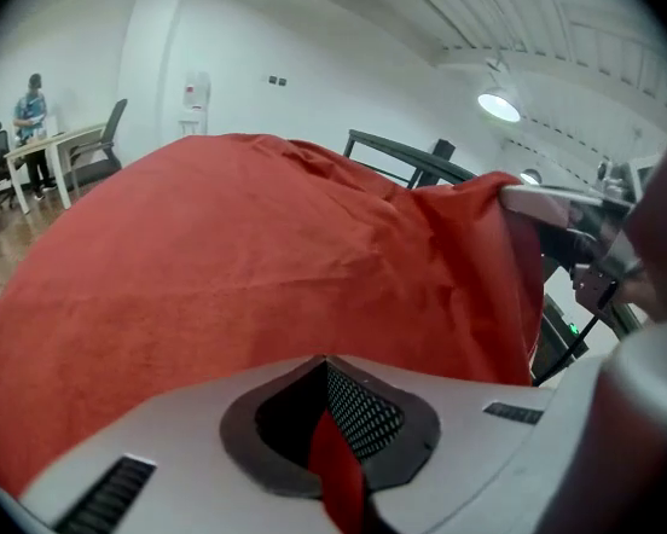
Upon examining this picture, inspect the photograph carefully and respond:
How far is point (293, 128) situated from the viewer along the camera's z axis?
80.55 inches

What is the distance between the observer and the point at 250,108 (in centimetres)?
168.3

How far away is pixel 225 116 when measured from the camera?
1633 millimetres

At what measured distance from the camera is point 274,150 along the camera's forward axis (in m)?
0.553

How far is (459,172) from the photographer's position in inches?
23.01

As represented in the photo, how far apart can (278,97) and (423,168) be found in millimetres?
2213

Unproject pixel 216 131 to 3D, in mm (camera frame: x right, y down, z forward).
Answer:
(-1454, -1702, 1709)

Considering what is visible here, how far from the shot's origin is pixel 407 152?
0.792 metres

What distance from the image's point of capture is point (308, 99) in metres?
1.837

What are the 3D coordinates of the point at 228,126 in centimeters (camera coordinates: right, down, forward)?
(-130.0, -176.1, 173.1)

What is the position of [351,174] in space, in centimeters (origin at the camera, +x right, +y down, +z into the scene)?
(5.1, -26.3, 48.4)

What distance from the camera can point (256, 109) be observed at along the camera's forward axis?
1.719 m

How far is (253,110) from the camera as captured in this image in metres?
1.715
